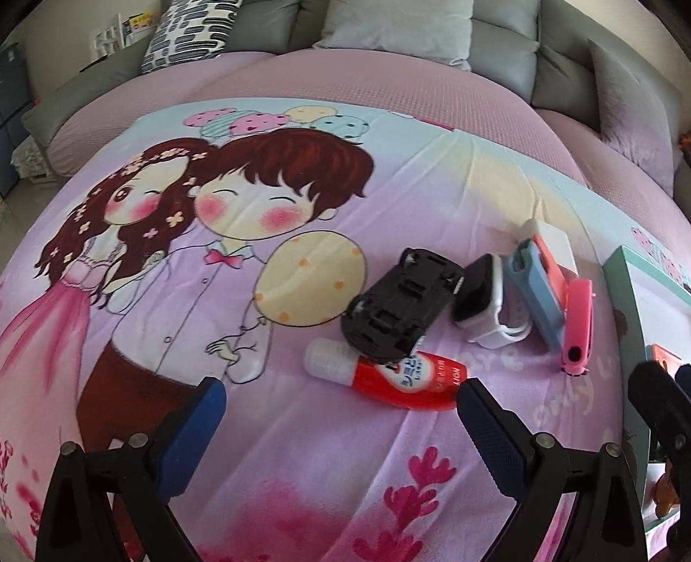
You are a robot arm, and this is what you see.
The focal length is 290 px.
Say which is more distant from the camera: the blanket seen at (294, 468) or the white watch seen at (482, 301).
the white watch
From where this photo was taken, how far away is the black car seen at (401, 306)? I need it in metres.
0.124 m
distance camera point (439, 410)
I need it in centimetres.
11.6 cm
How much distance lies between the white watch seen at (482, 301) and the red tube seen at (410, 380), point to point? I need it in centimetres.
5.6 cm
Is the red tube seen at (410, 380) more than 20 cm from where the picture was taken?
no
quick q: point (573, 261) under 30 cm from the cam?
yes
